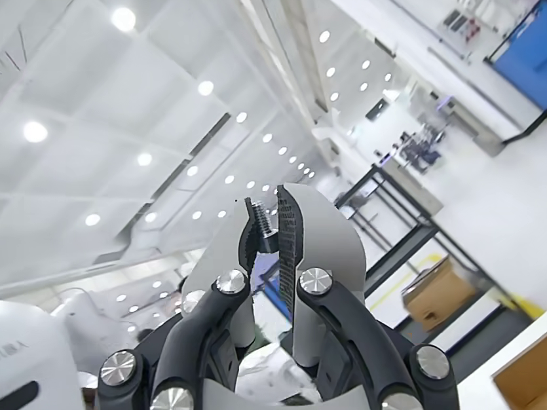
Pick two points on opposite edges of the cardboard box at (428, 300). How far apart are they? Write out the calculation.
Actual size ≈ 26.9 cm
Opposite edges: (411, 316), (458, 274)
Size in pixels = √((458 - 411)² + (316 - 274)²) = 63 px
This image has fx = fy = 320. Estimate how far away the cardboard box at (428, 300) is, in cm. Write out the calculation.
Depth = focal length · actual size / size in pixels = 320 · 26.9 / 63 = 136.6 cm
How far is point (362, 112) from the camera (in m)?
4.97
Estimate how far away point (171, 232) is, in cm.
510.4
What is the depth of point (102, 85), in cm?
266.4
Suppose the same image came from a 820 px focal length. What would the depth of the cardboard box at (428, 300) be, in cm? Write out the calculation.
Depth = focal length · actual size / size in pixels = 820 · 26.9 / 63 = 350.1 cm
